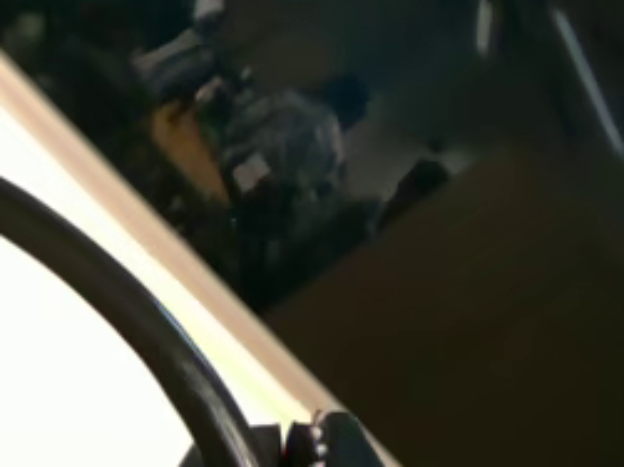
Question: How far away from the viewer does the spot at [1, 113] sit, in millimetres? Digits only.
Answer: 450

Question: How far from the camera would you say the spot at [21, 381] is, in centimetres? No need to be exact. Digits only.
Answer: 54

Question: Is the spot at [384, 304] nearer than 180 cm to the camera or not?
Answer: yes

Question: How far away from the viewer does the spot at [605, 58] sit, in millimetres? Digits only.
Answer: 759

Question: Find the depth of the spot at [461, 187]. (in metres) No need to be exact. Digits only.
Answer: 0.76

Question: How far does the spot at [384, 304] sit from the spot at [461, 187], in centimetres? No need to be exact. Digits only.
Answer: 13

